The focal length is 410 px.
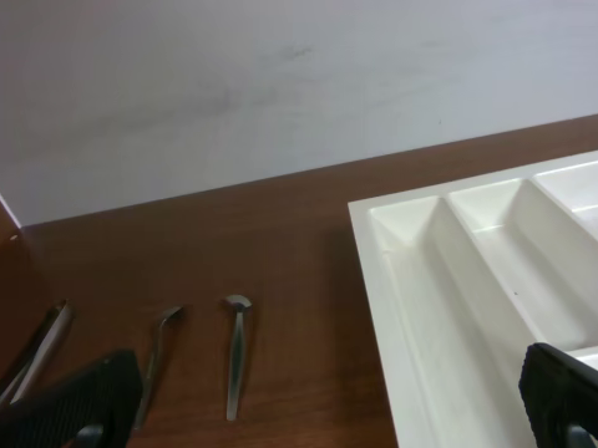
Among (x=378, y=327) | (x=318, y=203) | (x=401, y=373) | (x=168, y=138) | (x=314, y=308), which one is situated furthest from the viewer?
(x=168, y=138)

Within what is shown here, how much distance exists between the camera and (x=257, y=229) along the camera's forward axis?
0.511 metres

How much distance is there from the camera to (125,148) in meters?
0.625

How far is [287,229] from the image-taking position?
1.618ft

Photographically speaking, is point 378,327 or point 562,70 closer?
point 378,327

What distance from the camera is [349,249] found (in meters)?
0.429

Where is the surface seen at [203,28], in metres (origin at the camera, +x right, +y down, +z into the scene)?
(-0.123, -0.255, 0.537)

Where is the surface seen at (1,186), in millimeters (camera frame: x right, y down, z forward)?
(-459, -59, 666)

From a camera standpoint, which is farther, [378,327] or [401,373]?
[378,327]

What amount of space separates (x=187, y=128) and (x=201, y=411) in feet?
1.379

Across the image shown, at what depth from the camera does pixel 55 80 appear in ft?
1.906

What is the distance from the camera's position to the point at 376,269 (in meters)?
0.324

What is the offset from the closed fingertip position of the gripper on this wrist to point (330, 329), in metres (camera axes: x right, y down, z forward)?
(0.020, 0.054, 0.243)

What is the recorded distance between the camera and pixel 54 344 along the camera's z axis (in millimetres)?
414

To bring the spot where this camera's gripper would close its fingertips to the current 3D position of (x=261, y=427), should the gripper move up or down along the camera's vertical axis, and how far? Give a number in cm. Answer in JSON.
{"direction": "down", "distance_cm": 10.5}

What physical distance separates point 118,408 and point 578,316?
0.315 meters

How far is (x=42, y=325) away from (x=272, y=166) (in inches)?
13.84

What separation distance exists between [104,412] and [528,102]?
64.3cm

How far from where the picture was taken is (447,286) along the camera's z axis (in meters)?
0.349

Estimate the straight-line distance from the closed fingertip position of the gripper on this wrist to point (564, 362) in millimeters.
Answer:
50

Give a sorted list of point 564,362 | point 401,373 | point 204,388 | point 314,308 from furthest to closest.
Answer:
point 314,308 > point 204,388 > point 401,373 > point 564,362

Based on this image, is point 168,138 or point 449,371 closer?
point 449,371

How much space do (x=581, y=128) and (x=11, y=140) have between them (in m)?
0.822

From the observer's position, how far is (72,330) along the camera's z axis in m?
0.428

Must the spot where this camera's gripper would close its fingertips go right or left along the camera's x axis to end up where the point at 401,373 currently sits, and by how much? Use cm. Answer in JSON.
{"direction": "right", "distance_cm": 5.4}

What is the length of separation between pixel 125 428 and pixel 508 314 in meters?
0.245

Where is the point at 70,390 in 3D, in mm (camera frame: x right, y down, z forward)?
(-41, 30, 75)
